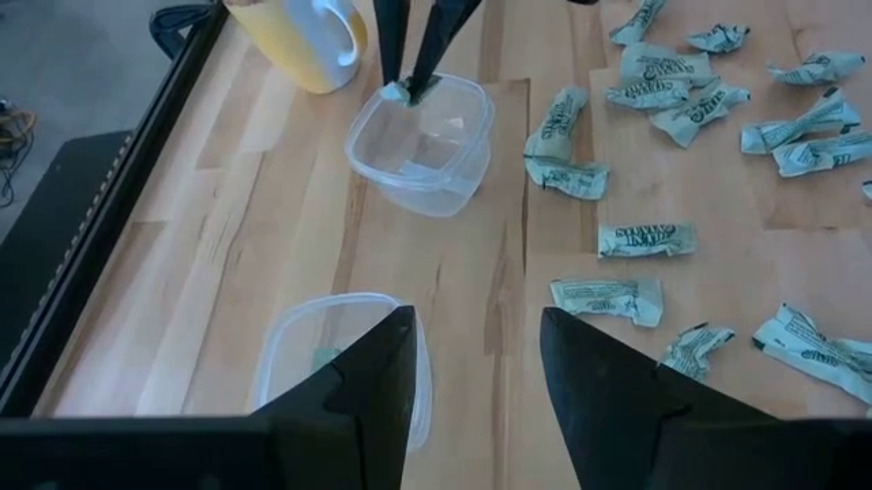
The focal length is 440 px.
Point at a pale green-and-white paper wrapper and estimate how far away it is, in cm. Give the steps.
Position in the image: (641, 240)
Edge pixels: (598, 242), (695, 239)
Size in the image = sqrt((695 - 598)^2 + (242 - 239)^2) = 97 px
Actual size: about 5.3 cm
Distance = focal length * actual size / size in the image = 440 * 5.3 / 97 = 24.0 cm
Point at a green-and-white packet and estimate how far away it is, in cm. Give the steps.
Position in the image: (621, 298)
Edge pixels: (555, 303), (661, 303)
Size in the image = 661 - 555 = 106 px
Actual size: about 5.5 cm
Distance = focal length * actual size / size in the image = 440 * 5.5 / 106 = 22.8 cm
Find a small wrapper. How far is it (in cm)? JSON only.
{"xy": [683, 120], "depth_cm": 27.9}
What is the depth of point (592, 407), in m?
0.078
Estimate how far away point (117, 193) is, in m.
0.395
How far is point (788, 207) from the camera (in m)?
0.244
